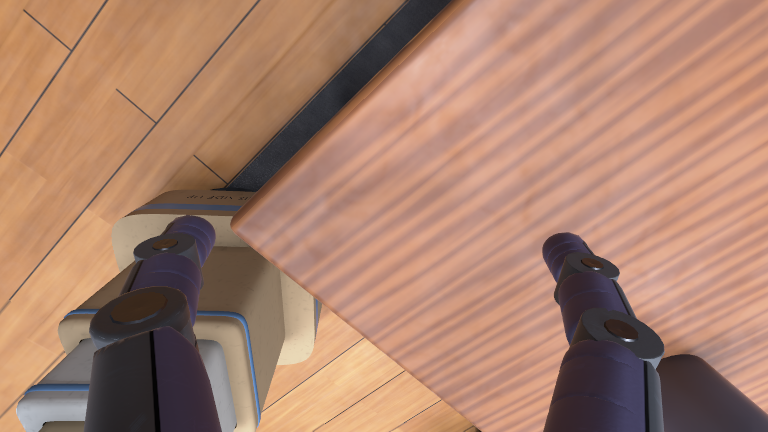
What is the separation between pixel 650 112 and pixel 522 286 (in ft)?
0.505

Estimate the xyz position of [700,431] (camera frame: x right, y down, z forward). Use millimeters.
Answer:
(256, 174, 270)

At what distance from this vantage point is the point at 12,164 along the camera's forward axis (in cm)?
95.4

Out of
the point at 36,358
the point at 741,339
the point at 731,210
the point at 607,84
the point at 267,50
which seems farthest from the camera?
the point at 36,358

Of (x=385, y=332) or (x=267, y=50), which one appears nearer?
(x=385, y=332)

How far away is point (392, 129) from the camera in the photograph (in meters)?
0.224

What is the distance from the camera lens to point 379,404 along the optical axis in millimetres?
1421

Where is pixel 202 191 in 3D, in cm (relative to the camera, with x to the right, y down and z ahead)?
(-52.9, -7.1, 97.4)

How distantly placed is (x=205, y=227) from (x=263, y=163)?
2.939 feet

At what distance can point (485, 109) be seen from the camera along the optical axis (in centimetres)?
22.1

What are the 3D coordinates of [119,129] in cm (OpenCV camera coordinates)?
(-73.2, -23.9, 92.5)

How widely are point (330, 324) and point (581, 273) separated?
1.218m

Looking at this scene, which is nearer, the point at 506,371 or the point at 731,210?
the point at 731,210

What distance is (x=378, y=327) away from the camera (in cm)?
29.4

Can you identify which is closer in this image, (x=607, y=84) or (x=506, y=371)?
(x=607, y=84)

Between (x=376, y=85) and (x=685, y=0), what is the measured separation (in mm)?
190

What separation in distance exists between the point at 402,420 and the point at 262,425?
60.8cm

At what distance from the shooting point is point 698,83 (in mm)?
219

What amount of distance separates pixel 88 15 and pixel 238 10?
1.189 feet

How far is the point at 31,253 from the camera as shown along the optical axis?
107.1 cm

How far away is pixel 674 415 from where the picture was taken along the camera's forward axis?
290mm

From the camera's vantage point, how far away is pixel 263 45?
854 millimetres

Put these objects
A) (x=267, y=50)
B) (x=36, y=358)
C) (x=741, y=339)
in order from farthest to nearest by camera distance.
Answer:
(x=36, y=358) > (x=267, y=50) > (x=741, y=339)
